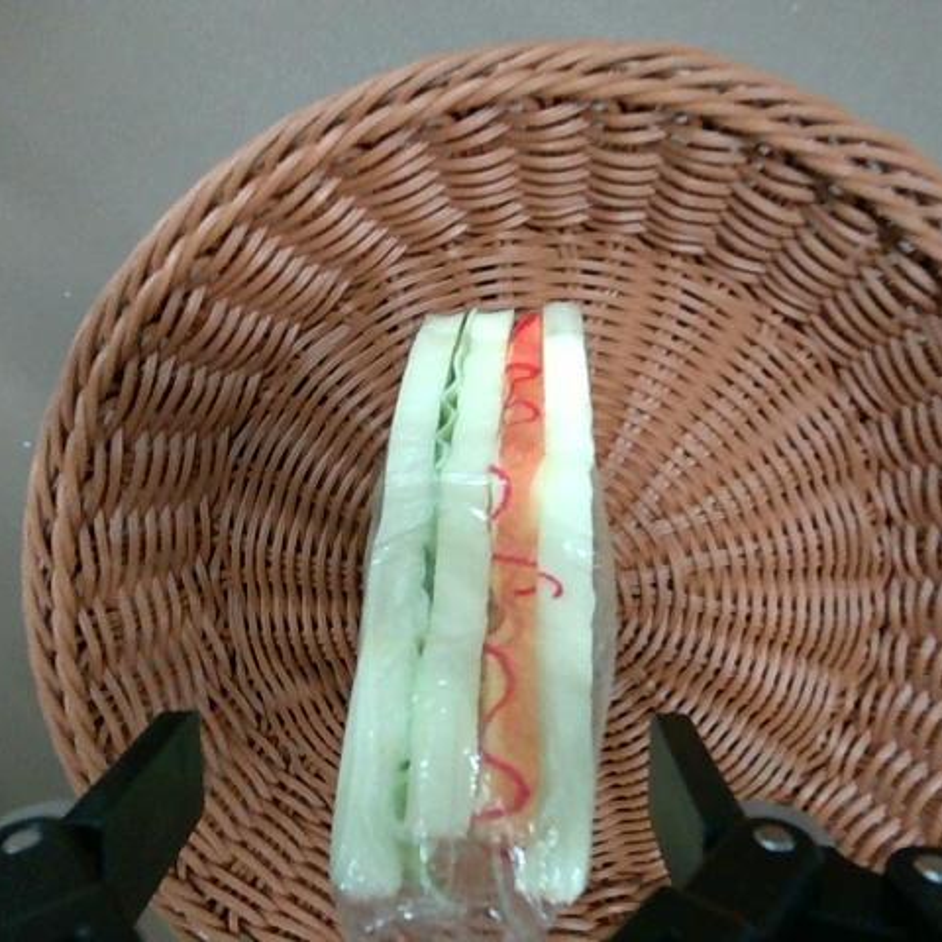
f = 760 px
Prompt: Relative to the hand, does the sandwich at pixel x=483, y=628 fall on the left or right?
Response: Right.

